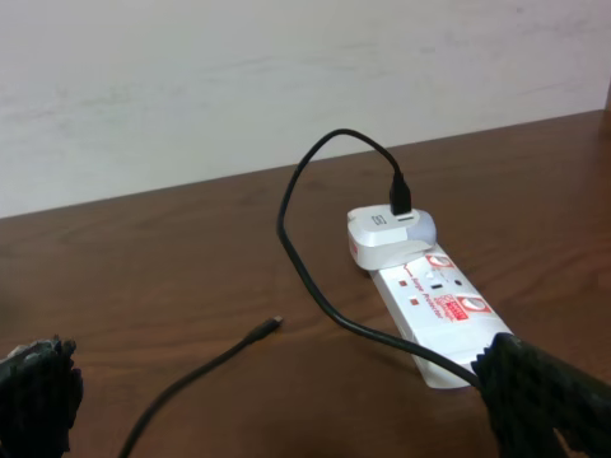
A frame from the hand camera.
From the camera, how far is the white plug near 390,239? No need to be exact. Roughly 33 centimeters.
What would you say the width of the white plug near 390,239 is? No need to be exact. Close to 7 centimeters.
